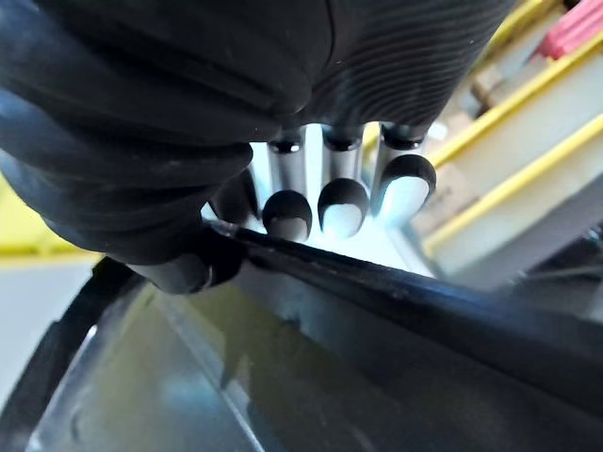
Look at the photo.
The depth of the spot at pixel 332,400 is 7 centimetres.
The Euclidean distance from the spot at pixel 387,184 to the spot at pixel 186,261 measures 8 centimetres.
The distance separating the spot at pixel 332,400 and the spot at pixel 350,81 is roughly 8 centimetres.
